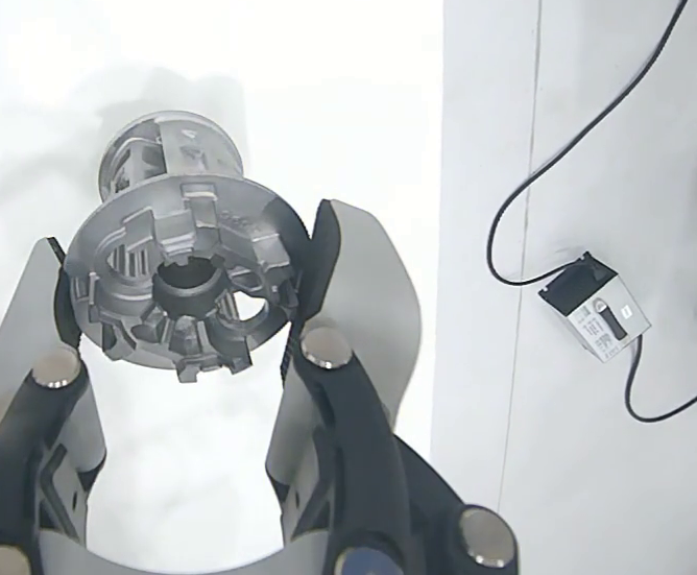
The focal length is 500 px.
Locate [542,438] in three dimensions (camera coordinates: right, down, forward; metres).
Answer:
(0.427, 0.362, 1.409)

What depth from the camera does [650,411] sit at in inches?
59.79

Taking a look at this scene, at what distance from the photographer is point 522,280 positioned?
3.630 feet

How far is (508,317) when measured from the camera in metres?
1.128

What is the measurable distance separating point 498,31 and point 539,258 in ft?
1.468

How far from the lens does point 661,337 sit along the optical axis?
1389mm

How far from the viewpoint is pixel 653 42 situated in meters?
0.949

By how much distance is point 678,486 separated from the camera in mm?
1803

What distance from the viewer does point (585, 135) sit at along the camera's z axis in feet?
3.289

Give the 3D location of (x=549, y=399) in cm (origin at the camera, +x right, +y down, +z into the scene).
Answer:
(42.9, 26.0, 135.4)

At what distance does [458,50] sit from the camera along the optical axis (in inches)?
31.77

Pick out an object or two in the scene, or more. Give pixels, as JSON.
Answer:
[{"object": "metal hub", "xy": [176, 235]}]

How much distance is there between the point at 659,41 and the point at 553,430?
0.875 metres
